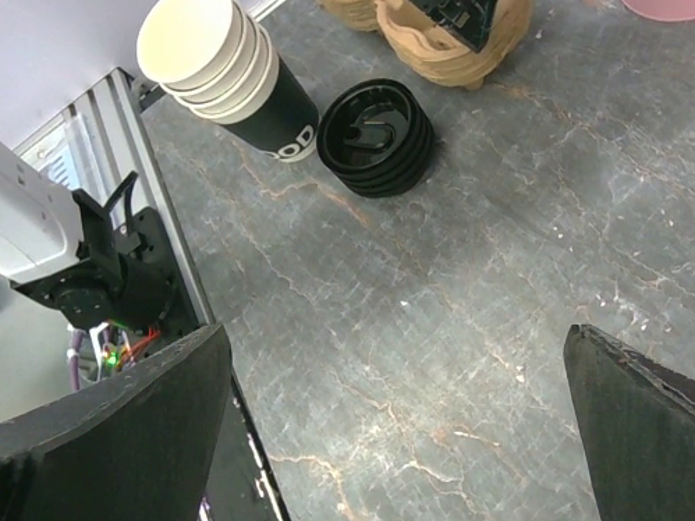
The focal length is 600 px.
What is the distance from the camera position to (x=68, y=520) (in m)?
0.081

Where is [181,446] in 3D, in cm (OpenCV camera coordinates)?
(-3.2, 3.6, 11.9)

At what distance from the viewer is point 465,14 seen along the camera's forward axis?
349 millimetres

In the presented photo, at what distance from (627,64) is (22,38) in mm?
610

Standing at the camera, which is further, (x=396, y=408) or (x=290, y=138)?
(x=290, y=138)

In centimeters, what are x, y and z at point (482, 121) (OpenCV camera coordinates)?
(11.5, -11.7, 50.2)

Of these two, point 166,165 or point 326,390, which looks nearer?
point 326,390

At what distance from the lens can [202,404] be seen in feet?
0.431

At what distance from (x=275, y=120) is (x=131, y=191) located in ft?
0.644

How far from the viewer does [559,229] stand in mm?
444

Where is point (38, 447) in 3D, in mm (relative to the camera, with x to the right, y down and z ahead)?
(-38, 23, 78)

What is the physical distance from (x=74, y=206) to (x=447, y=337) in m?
0.295

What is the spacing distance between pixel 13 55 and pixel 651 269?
67.7 centimetres

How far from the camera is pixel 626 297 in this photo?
0.407 m

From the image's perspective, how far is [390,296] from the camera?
489 millimetres

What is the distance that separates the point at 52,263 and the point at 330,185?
23.2 cm

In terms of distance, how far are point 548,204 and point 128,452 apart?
0.410m

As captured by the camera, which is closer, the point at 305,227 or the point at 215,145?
the point at 305,227

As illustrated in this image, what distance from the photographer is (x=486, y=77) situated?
0.514 m

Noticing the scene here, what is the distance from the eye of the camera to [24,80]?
714 millimetres

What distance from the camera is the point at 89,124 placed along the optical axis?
2.386ft

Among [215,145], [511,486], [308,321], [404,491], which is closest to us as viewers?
[511,486]

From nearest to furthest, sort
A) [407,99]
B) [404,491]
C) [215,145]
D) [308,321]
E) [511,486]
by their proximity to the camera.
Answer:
1. [511,486]
2. [404,491]
3. [407,99]
4. [308,321]
5. [215,145]
